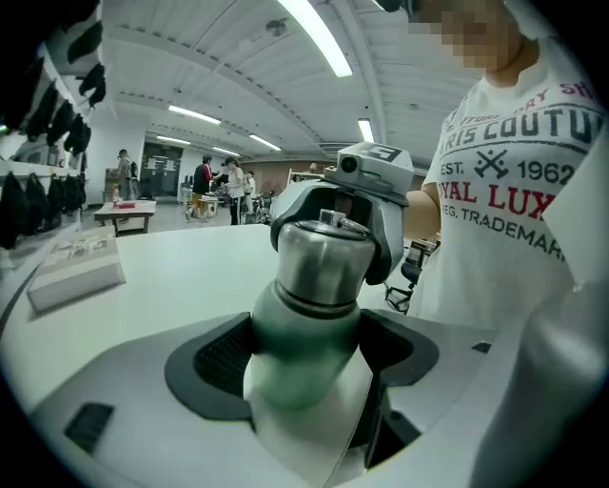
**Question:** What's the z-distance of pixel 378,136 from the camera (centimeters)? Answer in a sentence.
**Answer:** The depth is 263 cm.

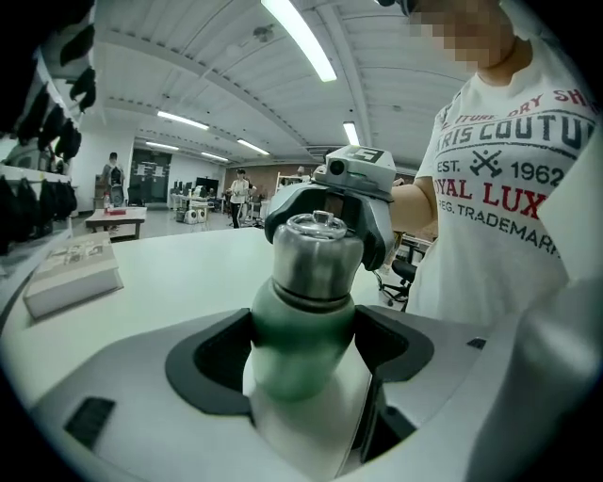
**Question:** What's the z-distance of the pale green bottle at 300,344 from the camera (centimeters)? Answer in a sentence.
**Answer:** The depth is 8 cm.

